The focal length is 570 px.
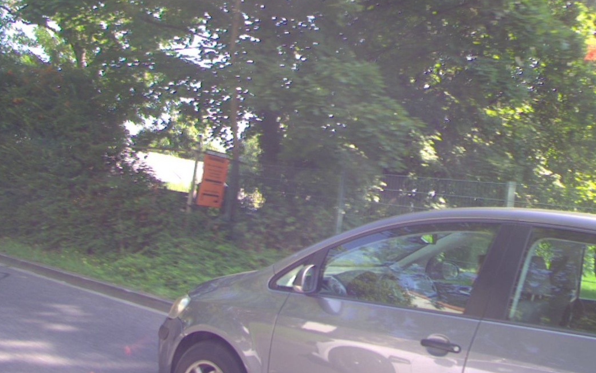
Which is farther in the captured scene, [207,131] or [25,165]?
[207,131]

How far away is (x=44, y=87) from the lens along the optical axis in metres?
10.9

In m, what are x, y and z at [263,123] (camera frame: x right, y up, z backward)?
(-0.72, 1.33, -12.59)

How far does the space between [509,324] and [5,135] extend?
10.3 m

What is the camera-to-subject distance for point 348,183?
886 centimetres

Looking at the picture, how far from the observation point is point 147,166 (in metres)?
9.89

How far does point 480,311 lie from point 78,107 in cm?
828

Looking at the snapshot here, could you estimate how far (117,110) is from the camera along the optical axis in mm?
10549

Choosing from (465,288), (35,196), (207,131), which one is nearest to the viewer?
(465,288)

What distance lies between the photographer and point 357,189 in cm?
934

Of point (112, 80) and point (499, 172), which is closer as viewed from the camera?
point (112, 80)

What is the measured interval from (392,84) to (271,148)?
3625 mm

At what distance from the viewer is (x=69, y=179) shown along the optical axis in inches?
406

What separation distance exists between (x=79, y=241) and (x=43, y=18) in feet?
11.3

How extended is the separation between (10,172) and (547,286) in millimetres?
10463

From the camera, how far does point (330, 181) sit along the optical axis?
852 cm

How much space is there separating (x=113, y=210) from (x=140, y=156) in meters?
1.37

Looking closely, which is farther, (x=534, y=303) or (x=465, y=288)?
(x=465, y=288)

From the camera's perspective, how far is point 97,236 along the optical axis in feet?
32.1

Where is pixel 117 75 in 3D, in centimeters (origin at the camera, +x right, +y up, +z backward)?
(-297, 177, -983)

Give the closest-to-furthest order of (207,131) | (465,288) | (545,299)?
1. (545,299)
2. (465,288)
3. (207,131)

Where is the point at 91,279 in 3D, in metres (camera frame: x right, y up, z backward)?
(-2.91, -1.28, -8.37)

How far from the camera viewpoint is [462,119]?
34.4ft
